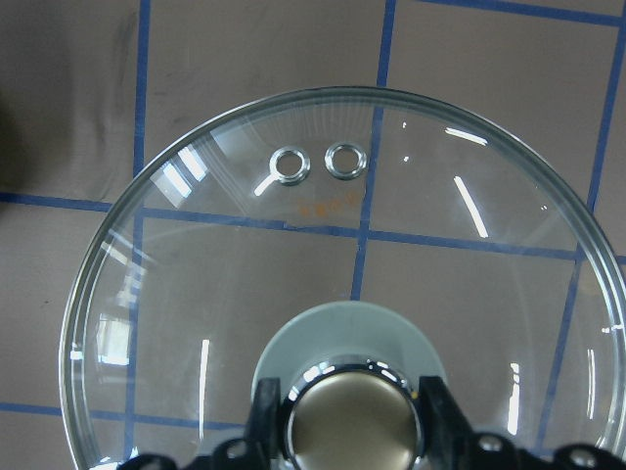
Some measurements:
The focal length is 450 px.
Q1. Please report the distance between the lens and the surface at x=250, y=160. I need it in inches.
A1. 9 inches

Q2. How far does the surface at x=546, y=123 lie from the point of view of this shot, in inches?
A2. 18 inches

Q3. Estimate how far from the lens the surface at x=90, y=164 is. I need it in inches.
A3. 18 inches

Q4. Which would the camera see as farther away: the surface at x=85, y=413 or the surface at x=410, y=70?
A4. the surface at x=410, y=70

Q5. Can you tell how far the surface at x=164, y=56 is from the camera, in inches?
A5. 17 inches

